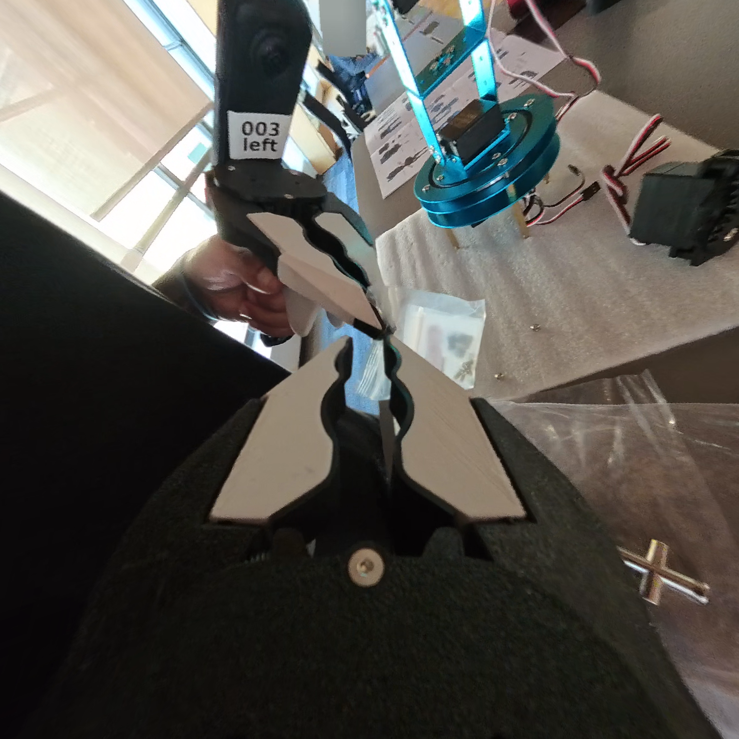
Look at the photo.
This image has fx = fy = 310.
| farther from camera (the surface at 528,256 vs the surface at 238,275) | The surface at 528,256 |
| farther from camera (the surface at 246,18 vs the surface at 414,485) | The surface at 246,18 |
| farther from camera (the surface at 151,225 vs the surface at 458,420) | The surface at 151,225 |
| the surface at 147,117 depth estimate | 217.2 centimetres |
